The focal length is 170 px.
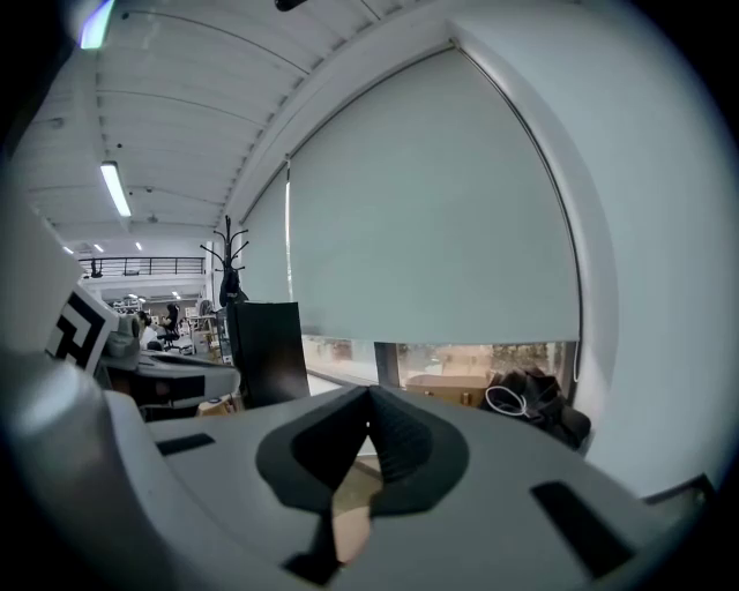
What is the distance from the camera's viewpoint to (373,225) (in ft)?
2.779

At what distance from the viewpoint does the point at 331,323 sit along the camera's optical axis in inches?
41.91

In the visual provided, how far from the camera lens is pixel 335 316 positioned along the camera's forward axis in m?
1.042

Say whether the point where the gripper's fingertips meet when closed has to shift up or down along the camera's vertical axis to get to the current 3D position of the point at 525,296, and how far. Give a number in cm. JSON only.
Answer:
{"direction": "up", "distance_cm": 5.5}

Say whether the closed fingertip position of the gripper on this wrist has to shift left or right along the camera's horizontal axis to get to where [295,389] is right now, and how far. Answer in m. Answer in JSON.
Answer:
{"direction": "left", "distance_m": 0.411}

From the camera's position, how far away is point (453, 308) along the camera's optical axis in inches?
25.56

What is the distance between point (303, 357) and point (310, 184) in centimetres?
123.1

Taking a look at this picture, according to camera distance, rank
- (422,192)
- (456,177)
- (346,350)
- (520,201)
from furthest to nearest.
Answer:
(346,350), (422,192), (456,177), (520,201)

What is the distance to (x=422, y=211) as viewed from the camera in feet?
2.288

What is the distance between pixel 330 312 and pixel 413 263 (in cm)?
59.8

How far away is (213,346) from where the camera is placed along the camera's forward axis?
1469mm

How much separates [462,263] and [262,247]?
1919 mm

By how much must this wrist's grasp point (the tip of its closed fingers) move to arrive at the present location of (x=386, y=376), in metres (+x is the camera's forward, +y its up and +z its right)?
(0.801, -0.391, 0.095)

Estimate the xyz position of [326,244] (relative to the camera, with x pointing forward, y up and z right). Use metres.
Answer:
(1.064, 0.334, -0.281)

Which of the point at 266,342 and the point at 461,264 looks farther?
the point at 266,342

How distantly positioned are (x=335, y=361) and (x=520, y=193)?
1790mm

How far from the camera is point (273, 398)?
74.3 cm

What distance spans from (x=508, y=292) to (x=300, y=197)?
1.484 meters

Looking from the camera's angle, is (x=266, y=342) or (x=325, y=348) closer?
(x=266, y=342)

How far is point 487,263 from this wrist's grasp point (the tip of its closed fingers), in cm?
65.7

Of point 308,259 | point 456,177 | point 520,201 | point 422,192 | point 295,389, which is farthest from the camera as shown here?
point 308,259

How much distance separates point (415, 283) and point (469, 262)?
0.783ft

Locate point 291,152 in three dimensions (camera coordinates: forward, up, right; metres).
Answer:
(1.292, 1.367, -0.748)

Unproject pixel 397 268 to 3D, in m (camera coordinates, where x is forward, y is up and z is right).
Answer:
(0.784, 0.129, 0.126)

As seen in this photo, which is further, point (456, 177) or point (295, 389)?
point (295, 389)

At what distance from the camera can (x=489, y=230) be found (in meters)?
0.550

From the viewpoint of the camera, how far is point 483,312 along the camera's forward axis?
1.908 ft
